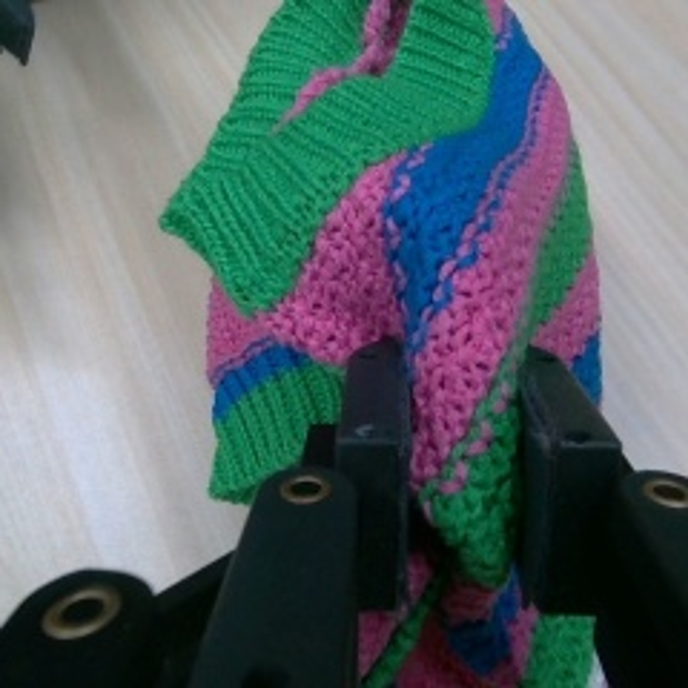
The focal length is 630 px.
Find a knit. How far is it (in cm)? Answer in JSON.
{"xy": [379, 207], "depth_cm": 9.5}
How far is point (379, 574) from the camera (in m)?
0.073
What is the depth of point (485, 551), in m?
0.083
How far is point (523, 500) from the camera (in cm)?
8.4
